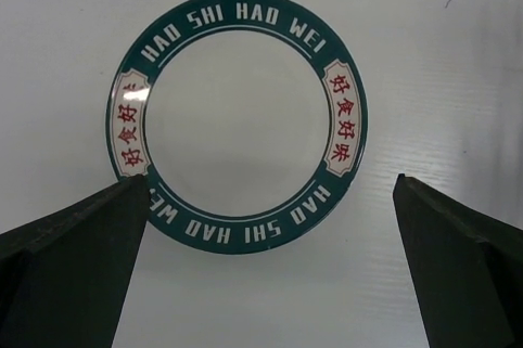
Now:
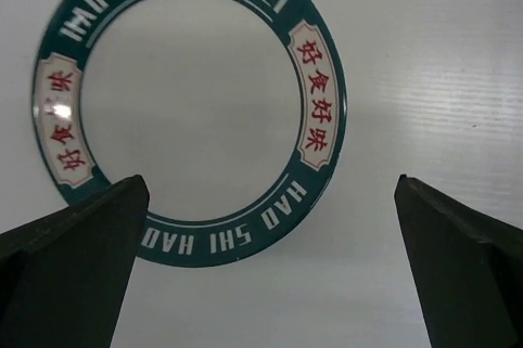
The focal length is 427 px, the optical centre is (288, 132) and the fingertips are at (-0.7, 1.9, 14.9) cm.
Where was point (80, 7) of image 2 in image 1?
[160, 35]
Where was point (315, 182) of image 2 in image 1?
[337, 186]
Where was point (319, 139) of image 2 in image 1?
[343, 152]
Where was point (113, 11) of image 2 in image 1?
[184, 41]
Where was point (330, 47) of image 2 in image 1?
[357, 80]
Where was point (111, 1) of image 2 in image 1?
[184, 33]
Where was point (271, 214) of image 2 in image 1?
[299, 212]
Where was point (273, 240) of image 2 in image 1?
[301, 233]
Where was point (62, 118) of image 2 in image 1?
[129, 122]
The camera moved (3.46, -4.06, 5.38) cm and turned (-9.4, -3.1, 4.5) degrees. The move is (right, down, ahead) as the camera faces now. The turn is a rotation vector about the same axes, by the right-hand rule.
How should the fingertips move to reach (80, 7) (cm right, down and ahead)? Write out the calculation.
In image 1: (160, 35)
Lens distortion: small
Without the rotation = (160, 35) rotated by (9.4, 3.1, -4.5) degrees = (169, -30)
Parallax in x = 169 - 80 = 89 px
Pixels from centre = 169 - 288 = -119 px
Depth = (focal length * move right - pixels from centre * move ahead) / parallax = (427 * 3.46 - (-119) * 5.38) / 89 = (1477.42 - (-640.22)) / 89 = 2117.64 / 89 = 23.8 cm
Right of the camera ≈ -11.7 cm
Down from the camera ≈ -7.1 cm
Offset = (right, down, depth) - fingertips = (-11.7, -7.1, 23.8) - (-0.7, 1.9, 14.9) = (-11.0, -9.0, 8.9) cm
Between the fingers? no
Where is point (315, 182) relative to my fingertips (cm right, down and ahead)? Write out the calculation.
In image 1: (337, 186)
Lens distortion: small
Without the rotation = (337, 186) rotated by (9.4, 3.1, -4.5) degrees = (362, 111)
Parallax in y = 111 - 182 = -71 px
Pixels from centre = 111 - 132 = -21 px
Depth = (focal length * move down - pixels from centre * move ahead) / parallax = (427 * (-4.06) - (-21) * 5.38) / (-71) = (-1733.62 - (-112.98)) / (-71) = -1620.64 / (-71) = 22.8 cm
Right of the camera = (x - centre x) * depth / focal length = (315 - 288) * 22.8 / 427 = 1.4 cm
Down from the camera = (y - centre y) * depth / focal length = (182 - 132) * 22.8 / 427 = 2.7 cm
Offset = (right, down, depth) - fingertips = (1.4, 2.7, 22.8) - (-0.7, 1.9, 14.9) = (2.1, 0.8, 7.9) cm
Between the fingers? no
